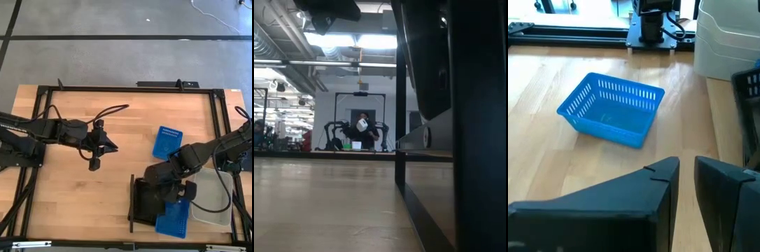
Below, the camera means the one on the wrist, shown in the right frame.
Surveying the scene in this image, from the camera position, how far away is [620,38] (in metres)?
0.674

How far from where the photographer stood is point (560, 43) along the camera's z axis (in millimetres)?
675

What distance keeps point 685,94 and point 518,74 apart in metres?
0.408

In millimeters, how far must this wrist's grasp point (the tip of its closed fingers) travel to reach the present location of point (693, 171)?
287

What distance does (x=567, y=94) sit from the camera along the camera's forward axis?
53.2 cm

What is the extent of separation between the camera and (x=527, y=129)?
1.528 feet

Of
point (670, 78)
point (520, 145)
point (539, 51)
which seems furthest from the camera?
point (539, 51)

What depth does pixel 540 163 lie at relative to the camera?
1.341 ft

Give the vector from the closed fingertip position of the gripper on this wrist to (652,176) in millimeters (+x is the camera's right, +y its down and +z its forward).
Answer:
(-20, -5, -36)

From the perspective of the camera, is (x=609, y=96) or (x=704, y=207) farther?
(x=609, y=96)

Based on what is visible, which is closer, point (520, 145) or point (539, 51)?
point (520, 145)

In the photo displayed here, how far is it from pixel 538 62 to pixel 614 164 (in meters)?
0.388

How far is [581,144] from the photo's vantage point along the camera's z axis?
1.415 feet

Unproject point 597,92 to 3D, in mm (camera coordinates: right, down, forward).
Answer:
(-74, -69, 489)

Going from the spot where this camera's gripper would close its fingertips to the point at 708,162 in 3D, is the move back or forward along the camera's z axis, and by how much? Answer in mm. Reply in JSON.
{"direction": "back", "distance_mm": 20}

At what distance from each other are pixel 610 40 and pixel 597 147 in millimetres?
372

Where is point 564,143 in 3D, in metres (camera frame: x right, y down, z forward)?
(-0.124, 0.032, 0.437)

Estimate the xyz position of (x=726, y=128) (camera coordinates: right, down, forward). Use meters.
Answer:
(0.163, 0.004, 0.380)

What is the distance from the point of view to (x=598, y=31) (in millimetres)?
693

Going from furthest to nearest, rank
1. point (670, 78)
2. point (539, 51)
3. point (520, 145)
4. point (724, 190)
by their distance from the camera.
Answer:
point (539, 51) > point (670, 78) > point (520, 145) > point (724, 190)

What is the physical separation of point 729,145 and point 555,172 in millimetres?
292

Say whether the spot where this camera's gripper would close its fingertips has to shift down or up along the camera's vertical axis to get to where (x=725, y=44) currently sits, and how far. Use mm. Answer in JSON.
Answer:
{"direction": "up", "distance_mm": 169}

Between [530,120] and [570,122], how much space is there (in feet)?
0.353

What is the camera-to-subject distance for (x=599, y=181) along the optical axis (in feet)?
1.240

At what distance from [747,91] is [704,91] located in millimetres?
176

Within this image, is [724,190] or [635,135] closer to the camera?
[724,190]

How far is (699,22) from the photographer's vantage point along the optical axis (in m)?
0.399
